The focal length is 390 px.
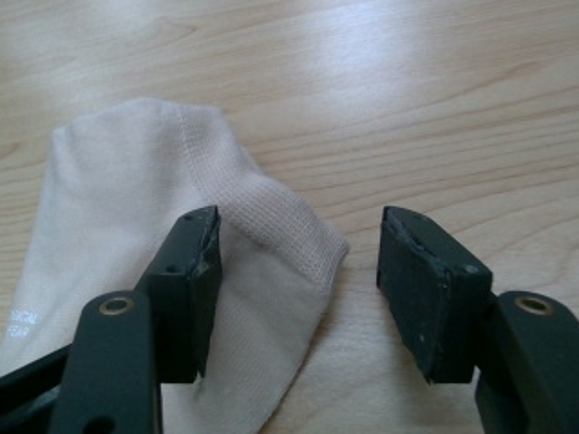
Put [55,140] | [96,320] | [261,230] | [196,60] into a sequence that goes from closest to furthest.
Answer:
[96,320]
[261,230]
[55,140]
[196,60]

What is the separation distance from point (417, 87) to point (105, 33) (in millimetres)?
165

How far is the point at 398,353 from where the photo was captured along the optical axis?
10.1cm

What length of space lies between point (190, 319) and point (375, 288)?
0.06 meters

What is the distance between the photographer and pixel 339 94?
0.15 m

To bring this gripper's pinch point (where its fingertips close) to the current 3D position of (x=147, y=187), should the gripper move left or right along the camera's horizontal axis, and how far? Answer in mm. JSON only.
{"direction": "left", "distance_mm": 42}

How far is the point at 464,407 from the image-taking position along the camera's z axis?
3.64 inches

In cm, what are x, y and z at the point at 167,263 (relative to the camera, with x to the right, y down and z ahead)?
(-2.2, 0.8, 7.0)

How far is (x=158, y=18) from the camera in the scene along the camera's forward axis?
203 millimetres

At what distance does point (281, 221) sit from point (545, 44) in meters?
0.12

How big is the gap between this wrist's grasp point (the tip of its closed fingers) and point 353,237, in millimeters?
18

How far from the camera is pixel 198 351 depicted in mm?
71

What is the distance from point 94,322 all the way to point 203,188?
1.74 inches

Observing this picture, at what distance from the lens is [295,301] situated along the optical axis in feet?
0.33

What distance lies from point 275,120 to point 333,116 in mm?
22

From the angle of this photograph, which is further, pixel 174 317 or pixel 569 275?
pixel 569 275

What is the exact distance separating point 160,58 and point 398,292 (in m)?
0.16

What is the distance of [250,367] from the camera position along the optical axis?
0.10 m

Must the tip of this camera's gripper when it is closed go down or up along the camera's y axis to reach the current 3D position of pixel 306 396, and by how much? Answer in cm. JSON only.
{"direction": "down", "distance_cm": 3.9}

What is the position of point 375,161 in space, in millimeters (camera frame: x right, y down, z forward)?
(28, -18, 132)

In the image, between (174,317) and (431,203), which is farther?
(431,203)

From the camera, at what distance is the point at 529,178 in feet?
0.39

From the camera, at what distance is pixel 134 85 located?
177 mm

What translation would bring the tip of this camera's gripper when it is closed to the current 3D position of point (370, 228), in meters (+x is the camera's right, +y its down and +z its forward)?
(0.021, -0.003, 0.007)

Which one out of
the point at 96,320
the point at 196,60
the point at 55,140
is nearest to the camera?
the point at 96,320

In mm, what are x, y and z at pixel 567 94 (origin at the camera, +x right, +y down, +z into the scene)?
(91, -40, 133)

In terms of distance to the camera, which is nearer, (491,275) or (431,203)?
(491,275)
